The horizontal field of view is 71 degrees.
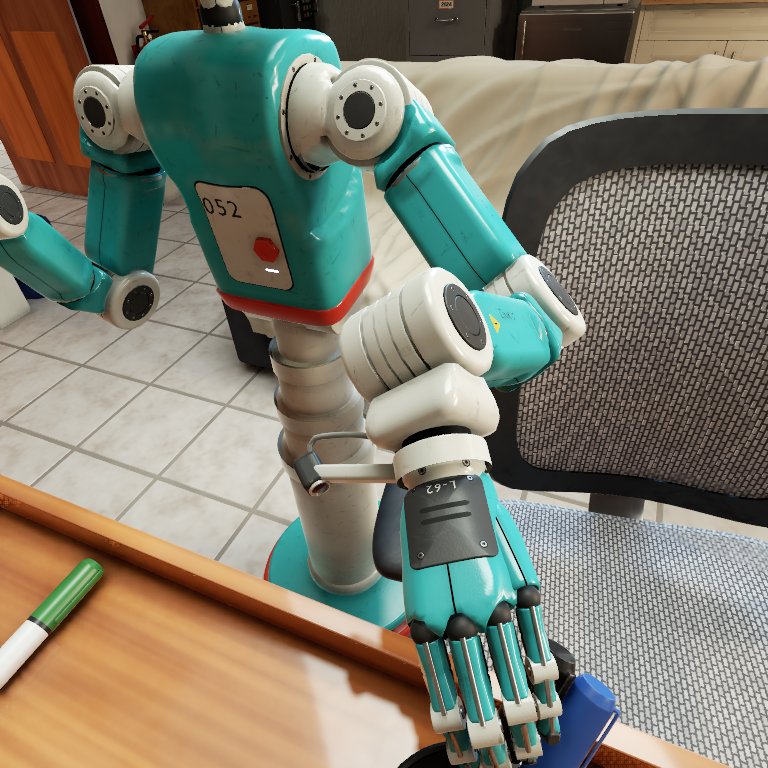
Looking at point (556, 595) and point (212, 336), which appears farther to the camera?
point (212, 336)

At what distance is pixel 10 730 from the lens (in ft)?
1.027

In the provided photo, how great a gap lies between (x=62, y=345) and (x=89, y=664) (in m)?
2.117

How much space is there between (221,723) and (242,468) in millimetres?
1300

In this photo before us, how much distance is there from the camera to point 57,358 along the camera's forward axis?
2.062 metres

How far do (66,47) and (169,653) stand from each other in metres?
3.435

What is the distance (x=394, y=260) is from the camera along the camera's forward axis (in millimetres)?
1520

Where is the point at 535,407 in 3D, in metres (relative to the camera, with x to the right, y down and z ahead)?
(0.199, 0.031, 0.708)

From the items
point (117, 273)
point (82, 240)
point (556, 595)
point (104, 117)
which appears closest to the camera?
point (104, 117)

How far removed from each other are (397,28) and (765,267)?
3.689m

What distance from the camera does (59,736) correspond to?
30.9cm

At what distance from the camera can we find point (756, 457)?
684 mm

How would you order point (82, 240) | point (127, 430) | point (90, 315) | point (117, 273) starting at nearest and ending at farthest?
1. point (117, 273)
2. point (127, 430)
3. point (90, 315)
4. point (82, 240)

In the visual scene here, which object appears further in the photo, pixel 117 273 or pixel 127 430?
pixel 127 430

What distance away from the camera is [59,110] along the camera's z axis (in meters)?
3.071

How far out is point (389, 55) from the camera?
3.642 metres

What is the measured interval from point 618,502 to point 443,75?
1.358 meters

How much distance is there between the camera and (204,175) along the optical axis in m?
0.533

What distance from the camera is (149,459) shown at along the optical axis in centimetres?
161.7

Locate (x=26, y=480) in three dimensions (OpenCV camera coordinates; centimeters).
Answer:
(-105.0, 28.3, 157.9)

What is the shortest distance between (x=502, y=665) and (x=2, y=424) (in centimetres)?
206.1

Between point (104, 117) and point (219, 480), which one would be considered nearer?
point (104, 117)

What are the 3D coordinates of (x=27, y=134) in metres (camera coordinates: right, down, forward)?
(-2.215, -1.550, 3.340)
